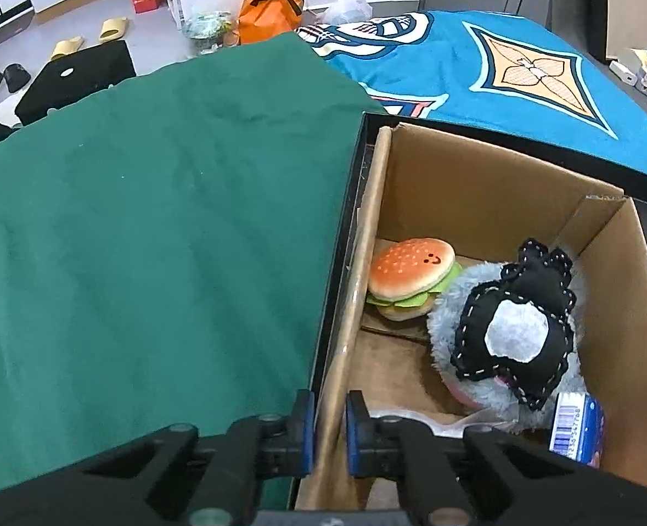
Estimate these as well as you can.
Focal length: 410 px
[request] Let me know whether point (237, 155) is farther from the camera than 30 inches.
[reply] Nope
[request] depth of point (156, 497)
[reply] About 6.2 centimetres
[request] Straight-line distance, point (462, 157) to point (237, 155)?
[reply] About 20.3 centimetres
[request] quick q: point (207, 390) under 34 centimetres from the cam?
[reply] Yep
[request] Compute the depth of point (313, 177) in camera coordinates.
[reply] About 32.7 centimetres
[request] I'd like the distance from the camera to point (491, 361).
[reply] About 16.8 centimetres
